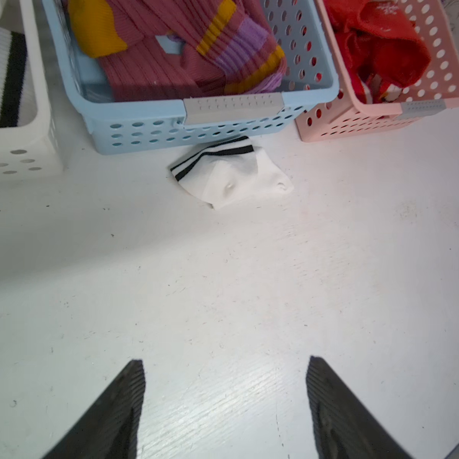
- Sharing only one half of the picture, right or left, which half would mostly leave out the blue basket at [129, 131]?
(A) right
(B) left
- A
- Suppose the pink basket at [343, 117] moved straight down the image without any sideways drift. Would it end up in the right half of the frame?
(A) no
(B) yes
- B
